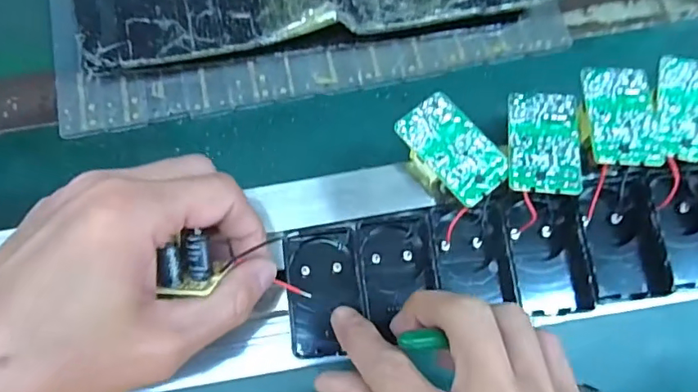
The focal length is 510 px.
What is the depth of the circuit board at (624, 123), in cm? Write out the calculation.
Opposite edges: (624, 68), (624, 166)
Actual size ≈ 5.7 cm
Size in pixels = 166 − 68 = 98 px
Depth = focal length × actual size / size in pixels = 510 × 5.7 / 98 = 29.7 cm
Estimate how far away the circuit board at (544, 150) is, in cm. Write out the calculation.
Opposite edges: (544, 93), (544, 194)
Actual size ≈ 5.7 cm
Size in pixels = 194 − 93 = 101 px
Depth = focal length × actual size / size in pixels = 510 × 5.7 / 101 = 28.8 cm
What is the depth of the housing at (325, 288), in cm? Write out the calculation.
Opposite edges: (314, 228), (330, 356)
Actual size ≈ 7.7 cm
Size in pixels = √((330 − 314)² + (356 − 228)²) = 129 px
Depth = focal length × actual size / size in pixels = 510 × 7.7 / 129 = 30.4 cm
